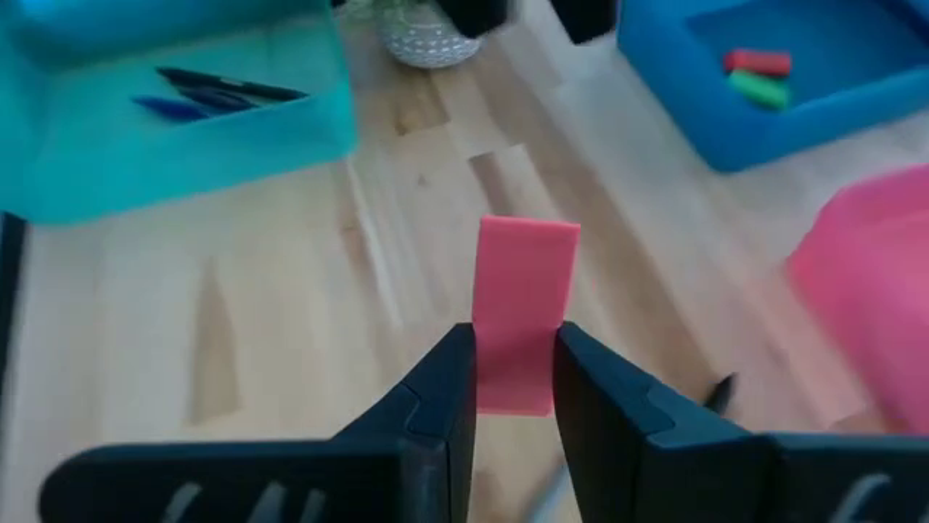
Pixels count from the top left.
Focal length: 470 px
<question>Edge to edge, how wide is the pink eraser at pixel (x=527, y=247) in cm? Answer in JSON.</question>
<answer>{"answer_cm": 1.9}</answer>
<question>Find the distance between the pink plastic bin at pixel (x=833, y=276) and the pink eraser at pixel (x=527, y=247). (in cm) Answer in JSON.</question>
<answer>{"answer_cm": 28.4}</answer>
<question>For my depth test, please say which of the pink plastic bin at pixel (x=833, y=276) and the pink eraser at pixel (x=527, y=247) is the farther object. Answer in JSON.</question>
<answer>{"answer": "pink plastic bin"}</answer>
